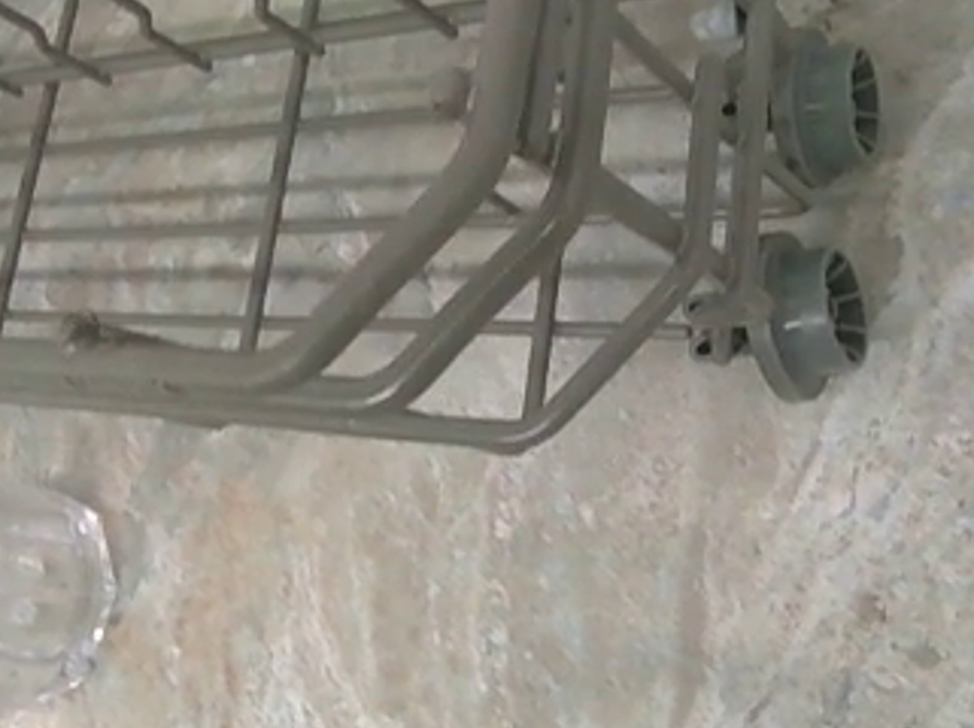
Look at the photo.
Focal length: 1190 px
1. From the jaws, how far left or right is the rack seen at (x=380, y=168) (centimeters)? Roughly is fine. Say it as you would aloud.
Left by four centimetres.
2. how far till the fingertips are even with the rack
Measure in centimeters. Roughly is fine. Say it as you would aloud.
Twenty-five centimetres.
